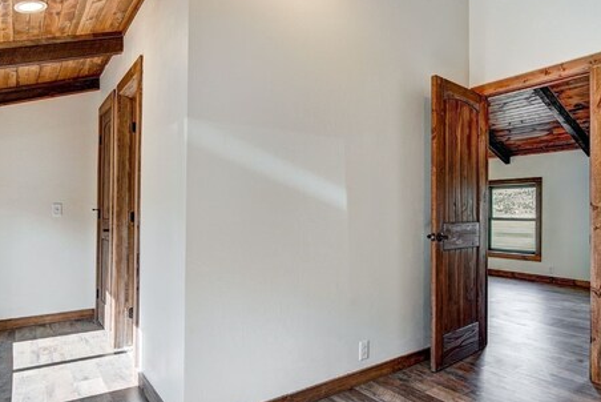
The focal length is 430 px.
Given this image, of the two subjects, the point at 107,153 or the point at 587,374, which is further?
the point at 107,153

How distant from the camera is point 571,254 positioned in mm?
7063

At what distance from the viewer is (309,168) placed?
2654mm

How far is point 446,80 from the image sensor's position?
3.27 m

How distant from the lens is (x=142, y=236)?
9.64ft

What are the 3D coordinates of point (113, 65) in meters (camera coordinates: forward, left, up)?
(3.88, 1.69, 1.22)

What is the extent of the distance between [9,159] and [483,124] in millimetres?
4539

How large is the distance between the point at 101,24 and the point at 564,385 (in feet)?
13.8

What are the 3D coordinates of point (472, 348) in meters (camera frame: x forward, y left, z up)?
(3.56, -1.41, -1.21)

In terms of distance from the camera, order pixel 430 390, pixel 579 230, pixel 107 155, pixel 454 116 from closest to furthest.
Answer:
pixel 430 390 < pixel 454 116 < pixel 107 155 < pixel 579 230

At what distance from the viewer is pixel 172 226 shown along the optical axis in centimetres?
240

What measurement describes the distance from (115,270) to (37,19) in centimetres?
198

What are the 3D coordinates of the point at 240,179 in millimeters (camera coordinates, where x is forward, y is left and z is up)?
(2367, 334, 120)

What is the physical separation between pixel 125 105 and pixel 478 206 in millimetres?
3105

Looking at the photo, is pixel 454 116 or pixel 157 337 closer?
pixel 157 337

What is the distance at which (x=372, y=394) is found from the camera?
2779mm

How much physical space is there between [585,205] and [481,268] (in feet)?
13.9

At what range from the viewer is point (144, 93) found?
2991mm

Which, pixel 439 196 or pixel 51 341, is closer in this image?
pixel 439 196

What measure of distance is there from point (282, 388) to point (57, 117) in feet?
12.3

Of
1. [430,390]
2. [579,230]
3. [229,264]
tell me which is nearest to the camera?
[229,264]

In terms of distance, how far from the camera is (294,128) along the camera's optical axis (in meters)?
2.60

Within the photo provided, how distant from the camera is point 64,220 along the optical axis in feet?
15.0
